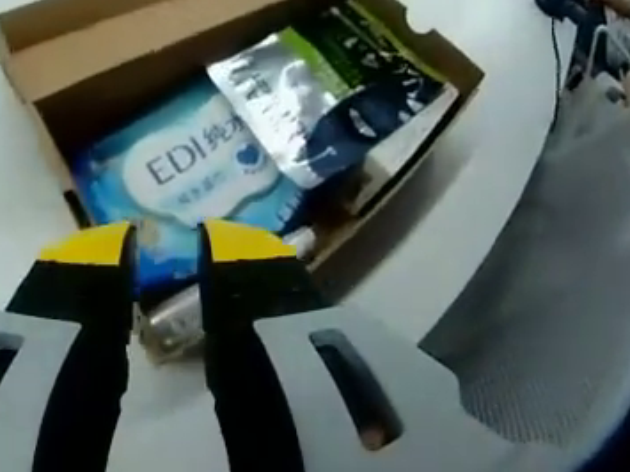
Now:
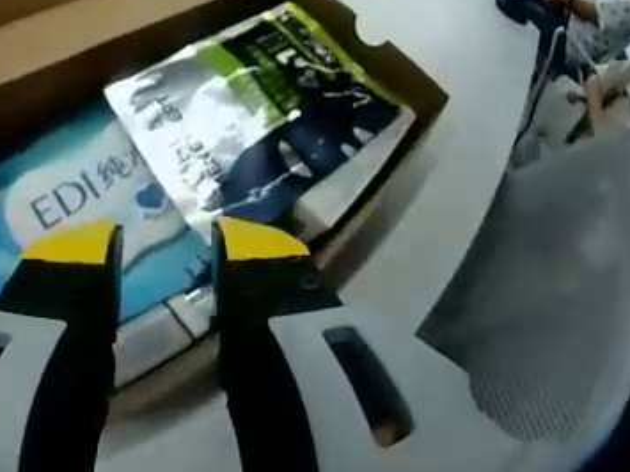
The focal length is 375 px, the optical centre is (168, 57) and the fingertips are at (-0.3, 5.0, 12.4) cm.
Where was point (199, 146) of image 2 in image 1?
[287, 112]
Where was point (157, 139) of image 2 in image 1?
[253, 107]
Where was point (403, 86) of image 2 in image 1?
[446, 66]
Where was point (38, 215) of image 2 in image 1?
[153, 174]
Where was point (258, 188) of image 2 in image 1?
[335, 145]
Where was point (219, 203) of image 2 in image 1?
[305, 155]
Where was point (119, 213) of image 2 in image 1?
[223, 170]
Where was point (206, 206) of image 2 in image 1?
[295, 158]
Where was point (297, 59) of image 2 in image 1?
[359, 45]
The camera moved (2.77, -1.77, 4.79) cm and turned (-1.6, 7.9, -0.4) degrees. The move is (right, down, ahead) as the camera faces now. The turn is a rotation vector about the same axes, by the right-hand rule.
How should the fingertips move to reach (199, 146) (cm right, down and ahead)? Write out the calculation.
Same point in image 1: (287, 112)
Lens distortion: small
Without the rotation = (287, 112) rotated by (1.6, -7.9, 0.4) degrees = (231, 100)
Shift in y = 100 - 146 = -46 px
Pixels from centre = 100 - 57 = 43 px
Depth = (focal length * move down - pixels from centre * move ahead) / shift = (375 * (-1.77) - 43 * 4.79) / (-46) = (-663.75 - 205.97) / (-46) = -869.72 / (-46) = 18.9 cm
Right of the camera = (x - centre x) * depth / focal length = (199 - 168) * 18.9 / 375 = 1.6 cm
Down from the camera = (y - centre y) * depth / focal length = (146 - 57) * 18.9 / 375 = 4.5 cm
From the fingertips = (right, down, depth) - fingertips = (1.6, 4.5, 18.9) - (-0.3, 5.0, 12.4) = (1.9, -0.5, 6.5) cm
Would closing now pinch that exact spot? no
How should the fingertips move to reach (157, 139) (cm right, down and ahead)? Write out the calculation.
Same point in image 1: (253, 107)
Lens distortion: small
Without the rotation = (253, 107) rotated by (1.6, -7.9, 0.4) degrees = (199, 96)
Shift in y = 96 - 139 = -43 px
Pixels from centre = 96 - 57 = 39 px
Depth = (focal length * move down - pixels from centre * move ahead) / shift = (375 * (-1.77) - 39 * 4.79) / (-43) = (-663.75 - 186.81) / (-43) = -850.56 / (-43) = 19.8 cm
Right of the camera = (x - centre x) * depth / focal length = (157 - 168) * 19.8 / 375 = -0.6 cm
Down from the camera = (y - centre y) * depth / focal length = (139 - 57) * 19.8 / 375 = 4.3 cm
From the fingertips = (right, down, depth) - fingertips = (-0.6, 4.3, 19.8) - (-0.3, 5.0, 12.4) = (-0.3, -0.7, 7.4) cm
Would closing now pinch that exact spot? no
